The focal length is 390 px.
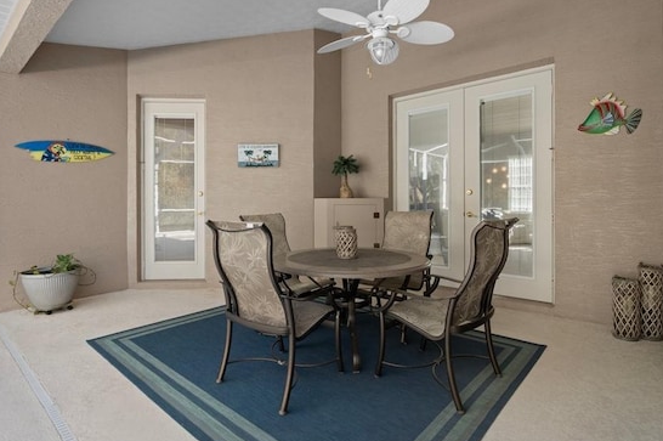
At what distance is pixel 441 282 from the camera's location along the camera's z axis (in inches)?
184

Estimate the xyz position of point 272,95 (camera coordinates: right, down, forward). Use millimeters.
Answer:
(-756, -1605, 4969)

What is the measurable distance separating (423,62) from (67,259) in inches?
178

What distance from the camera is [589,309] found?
141 inches

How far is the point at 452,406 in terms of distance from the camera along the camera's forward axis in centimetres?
215

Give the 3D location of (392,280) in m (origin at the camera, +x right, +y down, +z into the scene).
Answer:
(0.54, 0.52, 3.46)

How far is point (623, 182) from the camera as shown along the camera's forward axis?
11.1 ft

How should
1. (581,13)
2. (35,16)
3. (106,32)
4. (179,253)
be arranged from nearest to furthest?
(35,16)
(581,13)
(106,32)
(179,253)

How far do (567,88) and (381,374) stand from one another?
3.10 m

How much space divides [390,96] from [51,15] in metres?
3.50

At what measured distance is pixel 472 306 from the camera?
7.59ft

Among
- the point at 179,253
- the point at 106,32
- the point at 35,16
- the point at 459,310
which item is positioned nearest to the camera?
the point at 459,310

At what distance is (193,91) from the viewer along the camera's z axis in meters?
4.93

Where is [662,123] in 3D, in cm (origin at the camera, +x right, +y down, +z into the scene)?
(271, -80, 319)

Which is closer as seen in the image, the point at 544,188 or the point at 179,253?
the point at 544,188

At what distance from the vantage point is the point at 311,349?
2997 millimetres

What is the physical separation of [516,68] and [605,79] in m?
0.80

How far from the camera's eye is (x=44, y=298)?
3921 millimetres

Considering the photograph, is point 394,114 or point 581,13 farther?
point 394,114

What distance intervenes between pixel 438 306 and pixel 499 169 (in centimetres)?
232

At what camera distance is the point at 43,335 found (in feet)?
11.0

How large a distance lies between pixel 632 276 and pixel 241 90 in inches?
181

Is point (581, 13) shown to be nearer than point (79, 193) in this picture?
Yes
